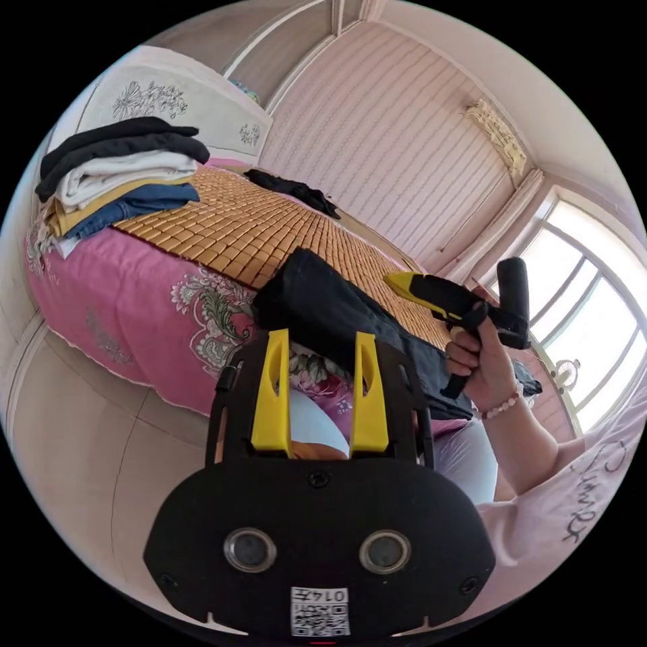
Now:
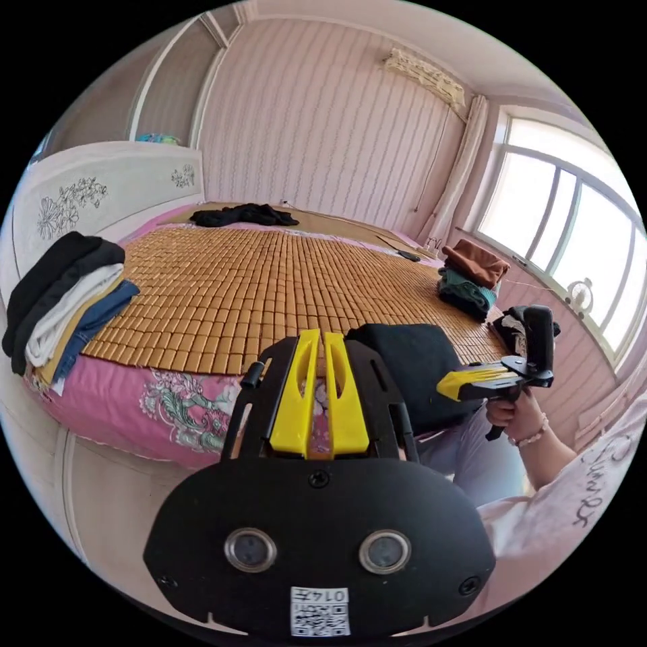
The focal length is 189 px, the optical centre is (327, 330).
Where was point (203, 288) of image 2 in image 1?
[260, 226]
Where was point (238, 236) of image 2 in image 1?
[290, 205]
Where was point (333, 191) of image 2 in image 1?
[376, 205]
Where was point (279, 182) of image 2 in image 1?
[331, 176]
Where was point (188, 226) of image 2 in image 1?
[242, 178]
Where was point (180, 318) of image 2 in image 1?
[238, 238]
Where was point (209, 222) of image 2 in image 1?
[263, 183]
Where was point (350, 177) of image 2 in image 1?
[396, 198]
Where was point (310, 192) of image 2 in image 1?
[355, 197]
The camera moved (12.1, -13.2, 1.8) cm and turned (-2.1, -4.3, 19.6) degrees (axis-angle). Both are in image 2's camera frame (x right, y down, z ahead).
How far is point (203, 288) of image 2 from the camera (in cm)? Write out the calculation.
Same point in image 1: (260, 226)
Lens distortion: too large to triangulate
Estimated depth: about 52.2 cm
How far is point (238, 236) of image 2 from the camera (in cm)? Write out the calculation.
Same point in image 1: (290, 205)
Lens distortion: too large to triangulate
Estimated depth: about 95.3 cm
